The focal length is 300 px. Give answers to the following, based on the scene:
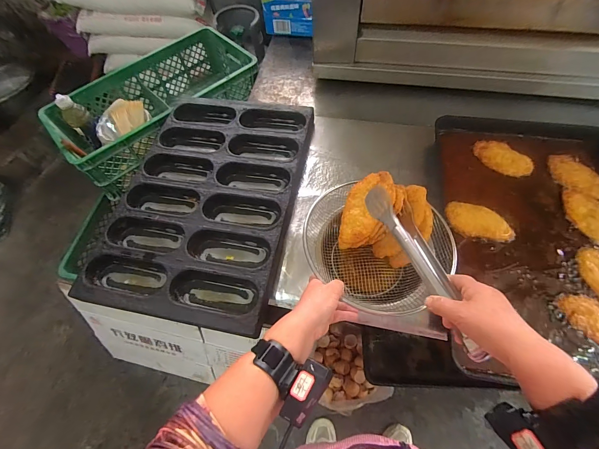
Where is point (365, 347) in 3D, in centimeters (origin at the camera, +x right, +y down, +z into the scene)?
(15.0, 28.0, 68.4)

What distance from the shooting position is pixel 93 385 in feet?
3.977

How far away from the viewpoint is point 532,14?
28.09 inches

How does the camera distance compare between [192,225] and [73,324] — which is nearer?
[192,225]

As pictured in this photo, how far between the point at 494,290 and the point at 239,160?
1.997 feet

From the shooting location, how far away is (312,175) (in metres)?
0.774

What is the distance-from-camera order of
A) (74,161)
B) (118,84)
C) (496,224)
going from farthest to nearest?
(118,84), (74,161), (496,224)

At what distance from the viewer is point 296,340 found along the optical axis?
380 mm

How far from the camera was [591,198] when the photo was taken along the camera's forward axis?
0.670 m

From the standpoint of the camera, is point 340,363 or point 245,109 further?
point 340,363

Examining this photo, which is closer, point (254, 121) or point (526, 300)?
point (526, 300)

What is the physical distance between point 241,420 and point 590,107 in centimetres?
117.4

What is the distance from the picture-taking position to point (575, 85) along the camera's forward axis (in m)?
0.831

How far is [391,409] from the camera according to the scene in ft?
3.671

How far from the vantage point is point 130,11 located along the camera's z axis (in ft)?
5.350

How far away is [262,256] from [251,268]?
40mm

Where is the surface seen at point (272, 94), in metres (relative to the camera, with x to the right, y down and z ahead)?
(-0.088, -0.421, 0.973)

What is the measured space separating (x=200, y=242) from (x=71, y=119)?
2.377ft

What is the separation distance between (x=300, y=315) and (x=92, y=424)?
1.314 metres

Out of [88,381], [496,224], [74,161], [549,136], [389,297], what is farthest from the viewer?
[88,381]

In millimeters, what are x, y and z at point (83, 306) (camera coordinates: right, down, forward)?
(-754, 284, 1044)

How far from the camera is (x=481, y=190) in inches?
27.43

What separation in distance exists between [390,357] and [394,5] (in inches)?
34.13
